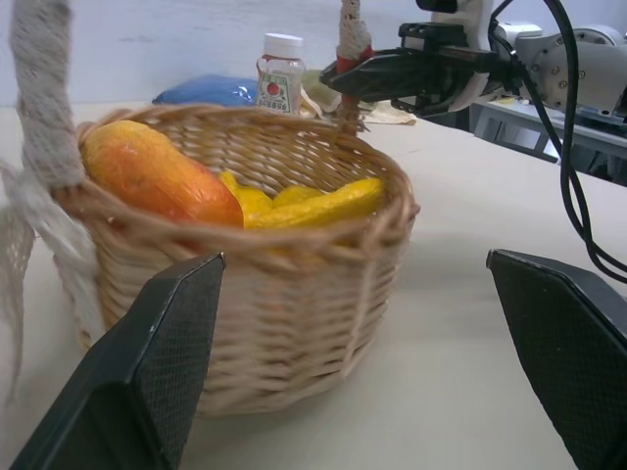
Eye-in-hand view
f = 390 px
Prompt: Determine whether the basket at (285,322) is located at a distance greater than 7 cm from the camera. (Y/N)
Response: Y

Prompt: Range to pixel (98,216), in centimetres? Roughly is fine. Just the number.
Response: 13

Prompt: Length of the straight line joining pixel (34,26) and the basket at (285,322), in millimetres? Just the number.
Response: 126

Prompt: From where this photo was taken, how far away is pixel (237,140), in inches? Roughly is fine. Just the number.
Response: 12

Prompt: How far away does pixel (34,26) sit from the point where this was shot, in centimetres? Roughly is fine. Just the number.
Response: 11

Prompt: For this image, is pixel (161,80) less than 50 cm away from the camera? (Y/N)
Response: N

